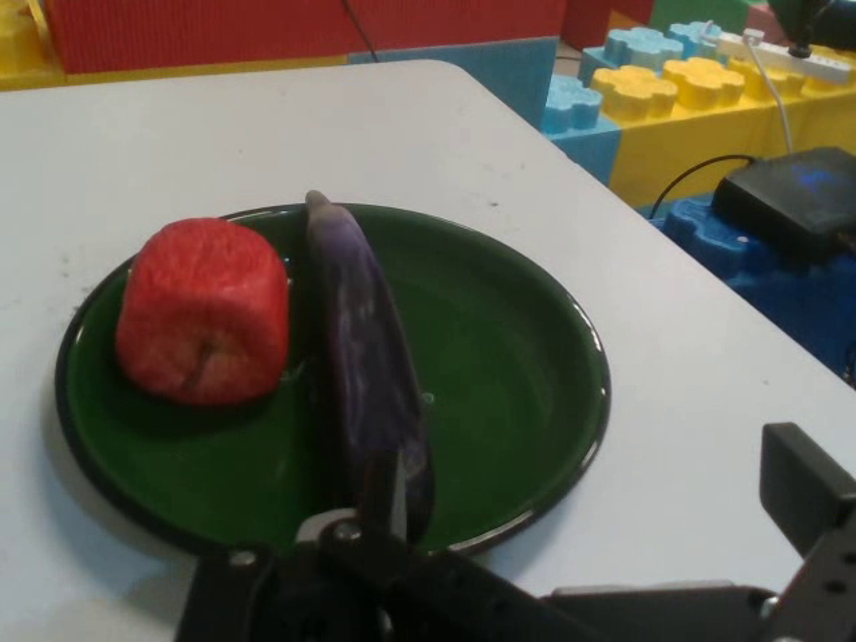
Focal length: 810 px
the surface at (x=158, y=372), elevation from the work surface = 2.4 cm
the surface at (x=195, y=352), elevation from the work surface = 3.3 cm
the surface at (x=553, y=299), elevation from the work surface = 3.2 cm
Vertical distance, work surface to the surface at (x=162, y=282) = 6.2 cm
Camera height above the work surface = 25.1 cm
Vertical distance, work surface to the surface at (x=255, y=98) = 0.0 cm
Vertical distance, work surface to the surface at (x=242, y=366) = 2.6 cm
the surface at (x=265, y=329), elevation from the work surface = 4.5 cm
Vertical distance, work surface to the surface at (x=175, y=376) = 2.3 cm
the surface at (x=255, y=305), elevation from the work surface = 5.5 cm
